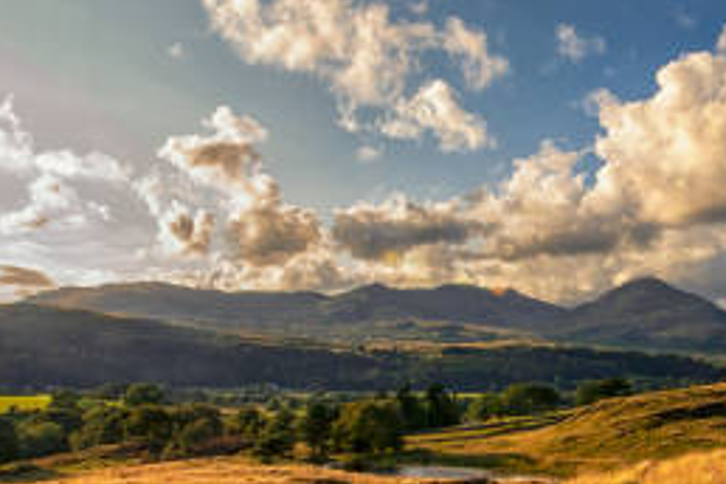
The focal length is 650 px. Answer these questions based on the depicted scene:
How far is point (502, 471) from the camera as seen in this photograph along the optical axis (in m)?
71.9

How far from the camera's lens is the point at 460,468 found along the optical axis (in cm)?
7625

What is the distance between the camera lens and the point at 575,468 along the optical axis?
6729cm

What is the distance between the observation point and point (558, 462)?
71575 millimetres

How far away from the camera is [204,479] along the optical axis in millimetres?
53265
